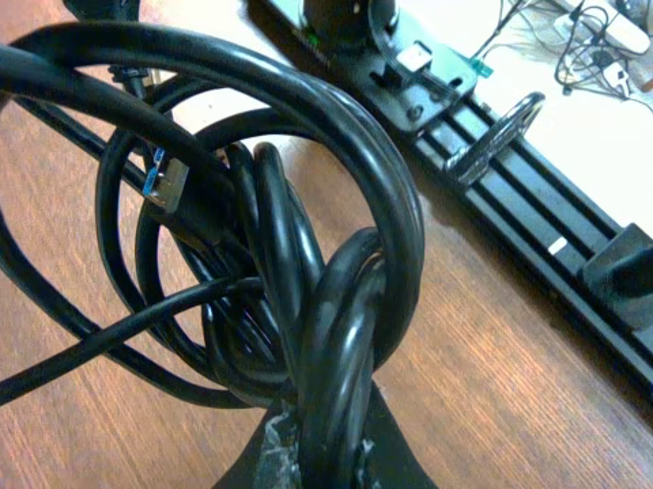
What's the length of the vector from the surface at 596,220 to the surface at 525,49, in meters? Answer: roughly 1.333 m
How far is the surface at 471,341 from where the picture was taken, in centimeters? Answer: roughly 26.6 cm
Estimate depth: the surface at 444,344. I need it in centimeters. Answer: roughly 26.6 cm
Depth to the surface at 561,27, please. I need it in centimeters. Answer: roughly 137.2 cm
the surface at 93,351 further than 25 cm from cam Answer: no
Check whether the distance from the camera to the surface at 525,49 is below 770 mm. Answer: no
